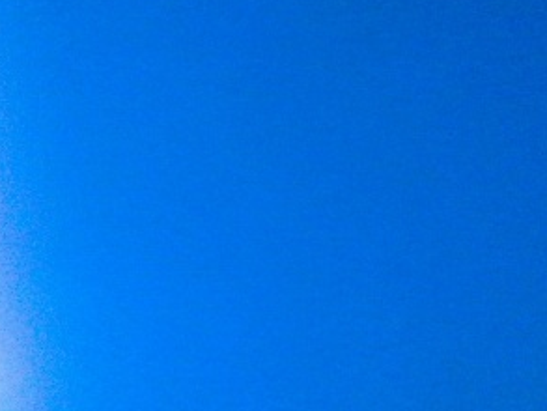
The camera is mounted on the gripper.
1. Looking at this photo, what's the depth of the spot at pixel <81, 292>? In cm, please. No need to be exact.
I'd say 2 cm.
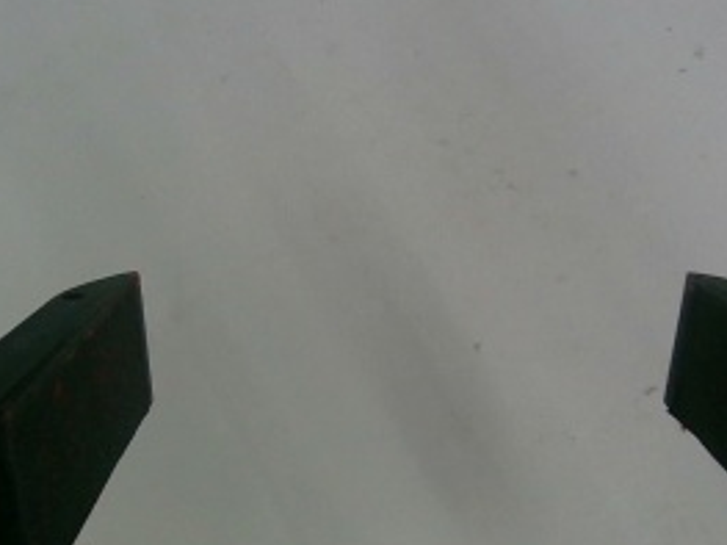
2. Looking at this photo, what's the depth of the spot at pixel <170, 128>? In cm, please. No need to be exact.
I'd say 20 cm.
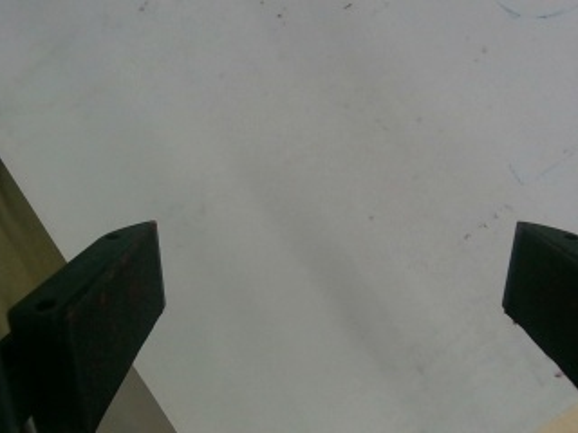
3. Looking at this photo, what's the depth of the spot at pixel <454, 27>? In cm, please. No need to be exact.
I'd say 23 cm.
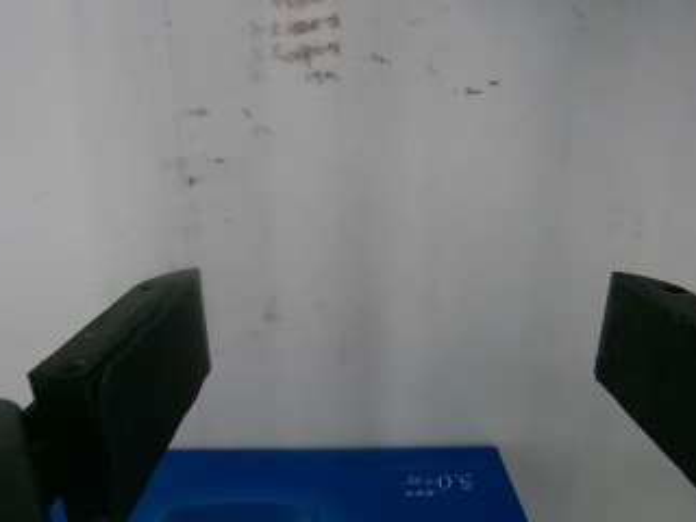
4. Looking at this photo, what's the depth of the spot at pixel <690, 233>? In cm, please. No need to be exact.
I'd say 22 cm.
